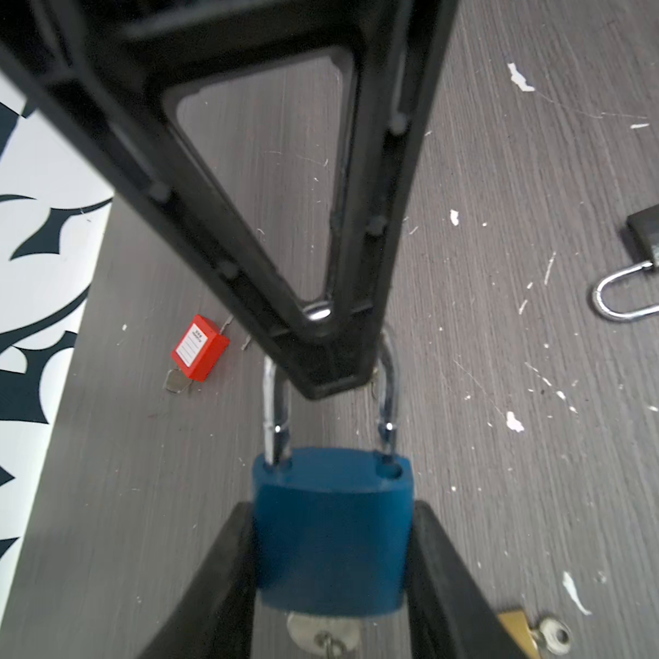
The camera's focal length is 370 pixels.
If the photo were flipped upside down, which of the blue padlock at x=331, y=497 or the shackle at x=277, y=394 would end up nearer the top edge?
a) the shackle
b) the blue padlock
b
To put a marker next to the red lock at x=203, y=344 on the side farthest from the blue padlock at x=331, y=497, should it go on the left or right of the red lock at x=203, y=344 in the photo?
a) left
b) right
a
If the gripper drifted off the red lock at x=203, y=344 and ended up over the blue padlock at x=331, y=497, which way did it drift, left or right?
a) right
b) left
a
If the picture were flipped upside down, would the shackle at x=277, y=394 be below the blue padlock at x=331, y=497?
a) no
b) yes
b
